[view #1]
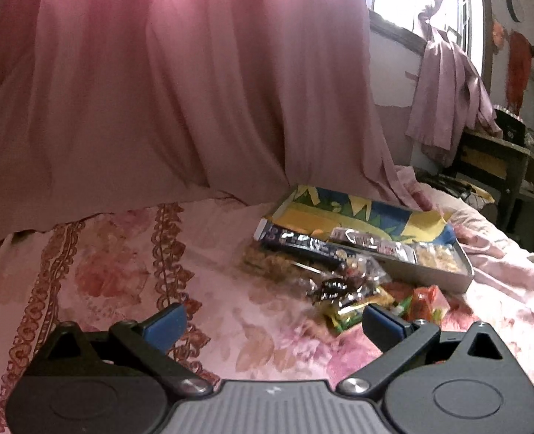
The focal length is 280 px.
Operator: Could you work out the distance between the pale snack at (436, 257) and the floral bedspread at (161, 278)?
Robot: 42.1 centimeters
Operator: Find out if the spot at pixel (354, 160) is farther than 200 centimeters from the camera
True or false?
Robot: false
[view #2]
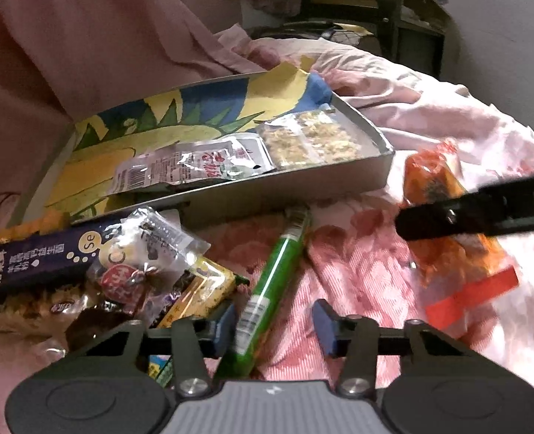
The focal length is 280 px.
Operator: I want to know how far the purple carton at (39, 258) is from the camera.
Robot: 12.9 centimeters
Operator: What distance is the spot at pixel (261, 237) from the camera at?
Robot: 19.6 centimeters
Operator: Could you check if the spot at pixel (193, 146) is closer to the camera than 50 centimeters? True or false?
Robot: true
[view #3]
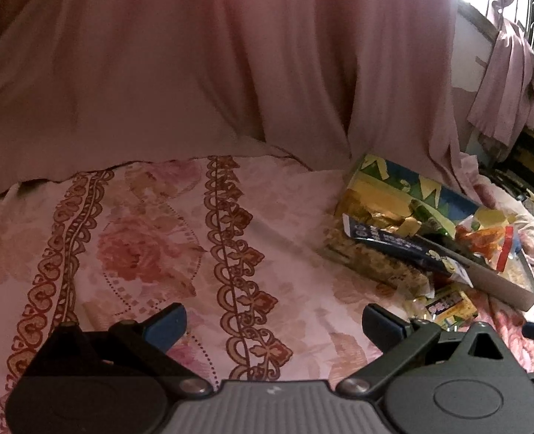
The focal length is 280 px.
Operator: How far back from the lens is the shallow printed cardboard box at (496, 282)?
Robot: 26.6 centimeters
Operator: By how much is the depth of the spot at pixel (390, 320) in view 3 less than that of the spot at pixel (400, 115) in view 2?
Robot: 18.8 centimeters
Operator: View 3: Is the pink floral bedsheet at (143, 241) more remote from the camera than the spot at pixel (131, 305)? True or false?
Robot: true
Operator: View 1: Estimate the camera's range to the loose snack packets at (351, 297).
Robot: 30.6 centimeters
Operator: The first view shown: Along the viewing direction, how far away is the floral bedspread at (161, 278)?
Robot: 31.9 centimeters
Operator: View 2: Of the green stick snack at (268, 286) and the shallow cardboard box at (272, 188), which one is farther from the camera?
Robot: the shallow cardboard box
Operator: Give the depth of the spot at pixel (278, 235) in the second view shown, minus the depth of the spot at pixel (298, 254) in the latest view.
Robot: -8.2 centimeters
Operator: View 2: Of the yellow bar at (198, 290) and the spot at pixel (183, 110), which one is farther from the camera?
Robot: the spot at pixel (183, 110)
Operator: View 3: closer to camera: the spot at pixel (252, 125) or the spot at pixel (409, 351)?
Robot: the spot at pixel (409, 351)
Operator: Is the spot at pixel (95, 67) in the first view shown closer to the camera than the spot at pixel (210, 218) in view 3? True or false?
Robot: false
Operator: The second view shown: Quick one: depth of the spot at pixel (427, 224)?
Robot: 11.3 centimeters
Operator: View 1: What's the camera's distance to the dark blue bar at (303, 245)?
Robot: 35.0 centimeters
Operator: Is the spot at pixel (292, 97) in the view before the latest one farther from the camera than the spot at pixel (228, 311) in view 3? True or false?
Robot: true
